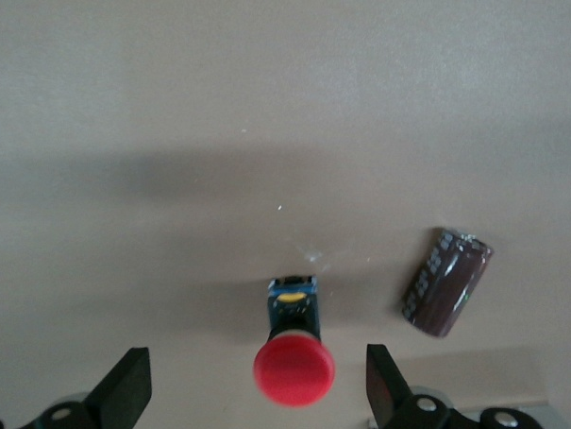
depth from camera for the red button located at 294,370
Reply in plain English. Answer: About 16.9cm.
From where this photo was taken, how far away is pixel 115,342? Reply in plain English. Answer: 25.2cm, roughly.
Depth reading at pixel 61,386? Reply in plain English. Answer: Pixel 61,386 sits about 26.2cm away.
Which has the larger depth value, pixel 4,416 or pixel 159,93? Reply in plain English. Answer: The farther one is pixel 4,416.
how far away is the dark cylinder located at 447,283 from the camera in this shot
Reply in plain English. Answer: About 21.1cm.
